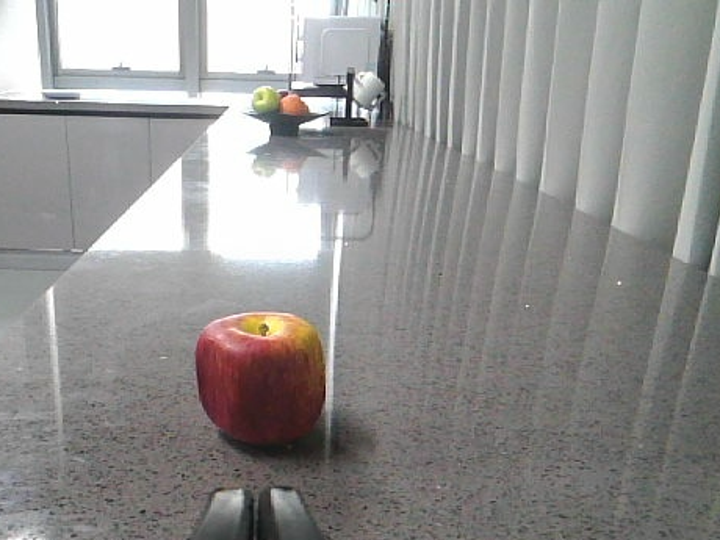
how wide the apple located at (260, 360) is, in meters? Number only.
0.067

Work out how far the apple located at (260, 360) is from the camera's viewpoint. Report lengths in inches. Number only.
15.3

